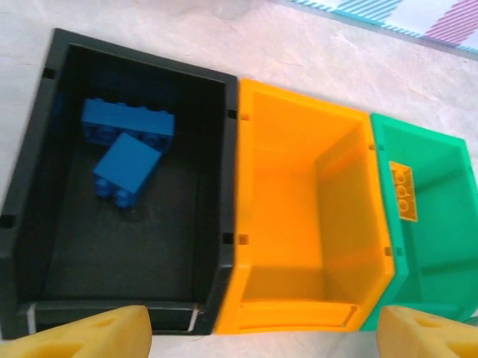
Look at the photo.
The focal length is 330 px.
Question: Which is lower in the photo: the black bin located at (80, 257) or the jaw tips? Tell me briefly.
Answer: In the photo, the jaw tips appear lower than the black bin located at (80, 257).

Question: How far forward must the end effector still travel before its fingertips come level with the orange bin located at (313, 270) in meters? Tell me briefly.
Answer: About 0.172 m.

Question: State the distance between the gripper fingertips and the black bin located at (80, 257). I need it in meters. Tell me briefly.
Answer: Roughly 0.190 m.

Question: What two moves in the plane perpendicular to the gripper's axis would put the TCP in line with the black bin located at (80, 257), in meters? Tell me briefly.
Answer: Go 0.130 m left and 0.065 m down.

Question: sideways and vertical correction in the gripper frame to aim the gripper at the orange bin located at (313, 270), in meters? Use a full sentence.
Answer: It's 0.047 m right and 0.115 m down in the gripper's frame.

